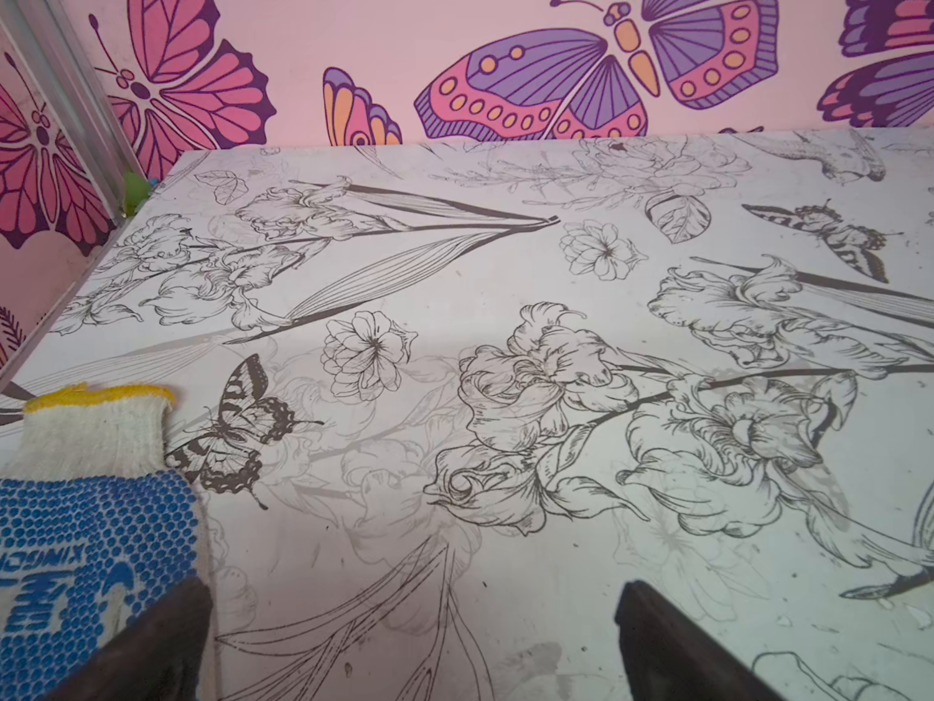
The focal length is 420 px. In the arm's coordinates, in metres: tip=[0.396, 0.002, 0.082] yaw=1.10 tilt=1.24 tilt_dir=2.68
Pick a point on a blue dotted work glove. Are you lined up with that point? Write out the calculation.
Blue dotted work glove: at (14, 582)
Where the gripper would land, going straight down: (426, 670)
Error right in the image ≈ -0.157 m
Error up in the image ≈ 0.027 m
Image right, in the arm's axes = (cos(yaw), sin(yaw)) = (cos(1.10), sin(1.10)) = (0.454, 0.891)
Image up, in the arm's axes = (-sin(yaw), cos(yaw)) = (-0.891, 0.454)
Move = error right · image right + error up · image up = -0.157 · (0.454, 0.891) + 0.027 · (-0.891, 0.454) = (-0.095, -0.128) m
Goal = tip + move = (0.396, 0.002) + (-0.095, -0.128) = (0.301, -0.126) m
Distance to move = √((-0.095)² + (-0.128)²) = 0.159 m
Lined up (within 0.02 m)? 0.159 ≥ 0.02, so no
